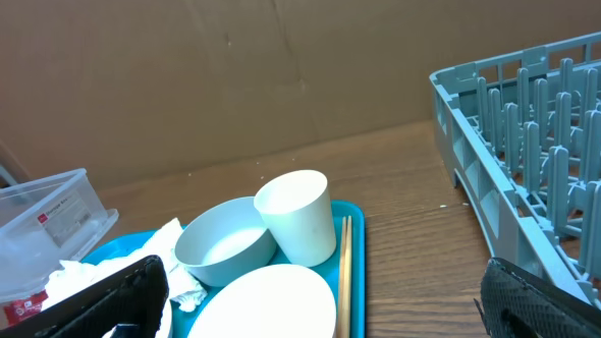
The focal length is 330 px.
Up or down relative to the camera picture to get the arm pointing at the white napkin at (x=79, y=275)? Go down to aim at the white napkin.
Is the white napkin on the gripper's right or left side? Easy: left.
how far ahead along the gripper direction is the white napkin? I'd say 23.2 cm.
